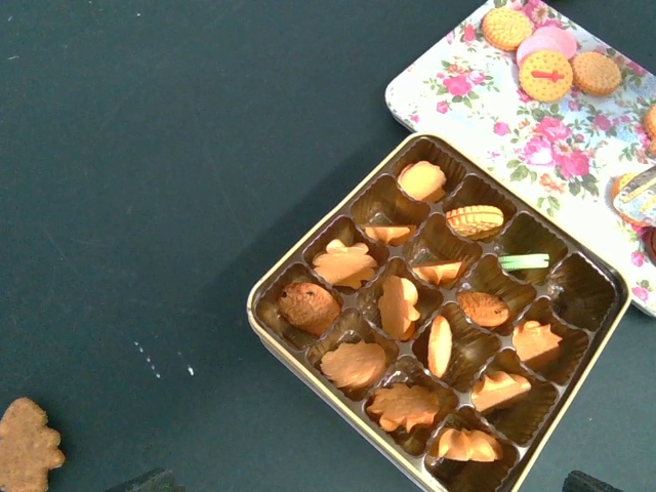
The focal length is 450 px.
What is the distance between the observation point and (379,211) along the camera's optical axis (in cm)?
31.9

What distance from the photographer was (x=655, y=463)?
0.901 ft

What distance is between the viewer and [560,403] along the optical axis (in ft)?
0.78

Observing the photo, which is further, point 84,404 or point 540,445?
point 84,404

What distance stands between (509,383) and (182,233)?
0.24 meters

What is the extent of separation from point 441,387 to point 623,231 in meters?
0.21

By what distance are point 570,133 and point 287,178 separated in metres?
0.25

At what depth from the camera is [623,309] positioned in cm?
25.6

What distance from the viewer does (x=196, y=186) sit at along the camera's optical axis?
1.151 ft

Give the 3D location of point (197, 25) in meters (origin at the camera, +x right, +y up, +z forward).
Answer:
(-0.117, 0.200, 0.415)

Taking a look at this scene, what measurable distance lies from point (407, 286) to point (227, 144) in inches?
7.54

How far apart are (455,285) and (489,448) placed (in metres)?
0.10

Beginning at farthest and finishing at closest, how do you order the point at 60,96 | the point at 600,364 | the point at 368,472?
the point at 60,96 > the point at 600,364 > the point at 368,472

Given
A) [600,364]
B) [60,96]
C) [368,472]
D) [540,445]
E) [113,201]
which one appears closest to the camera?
[540,445]

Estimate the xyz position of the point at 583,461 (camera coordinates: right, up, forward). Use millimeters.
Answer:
(168, -142, 276)

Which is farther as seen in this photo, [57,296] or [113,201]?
[113,201]

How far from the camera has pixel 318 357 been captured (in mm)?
269

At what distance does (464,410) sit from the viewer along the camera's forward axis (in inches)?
9.65

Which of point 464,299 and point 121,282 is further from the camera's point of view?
point 121,282

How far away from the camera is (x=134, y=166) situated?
0.36 meters

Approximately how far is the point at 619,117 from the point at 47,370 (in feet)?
1.62

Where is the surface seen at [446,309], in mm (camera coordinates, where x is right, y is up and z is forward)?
(73, -39, 269)

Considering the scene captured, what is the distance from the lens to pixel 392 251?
0.28 m
